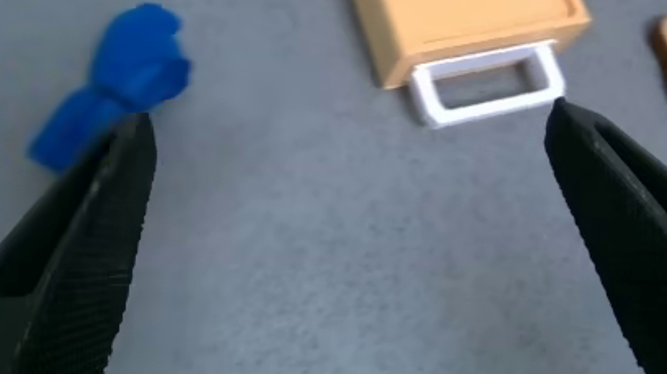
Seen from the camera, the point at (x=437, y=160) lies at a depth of 0.519 m.
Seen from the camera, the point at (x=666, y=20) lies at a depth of 0.581 m.
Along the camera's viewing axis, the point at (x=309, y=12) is 0.538 m out.
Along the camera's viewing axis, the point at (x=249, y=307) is 0.457 m out.
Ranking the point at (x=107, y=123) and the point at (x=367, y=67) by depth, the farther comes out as the point at (x=367, y=67).
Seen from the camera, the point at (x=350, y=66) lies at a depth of 0.530 m.
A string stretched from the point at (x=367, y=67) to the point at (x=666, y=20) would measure 0.342 m.
